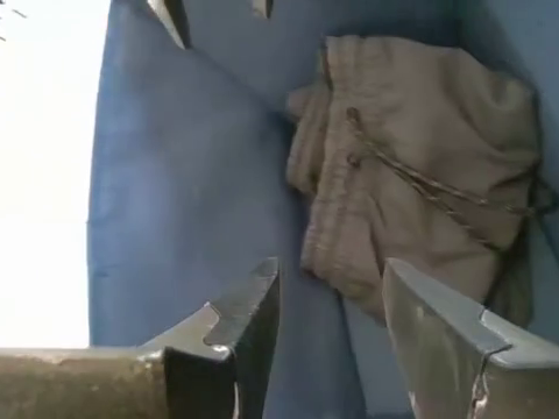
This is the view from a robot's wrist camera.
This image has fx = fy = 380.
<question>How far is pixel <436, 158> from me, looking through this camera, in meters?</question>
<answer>0.310 meters</answer>
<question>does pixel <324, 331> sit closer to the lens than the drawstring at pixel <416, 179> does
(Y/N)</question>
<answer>N</answer>
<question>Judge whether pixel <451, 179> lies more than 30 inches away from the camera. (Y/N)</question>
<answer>N</answer>
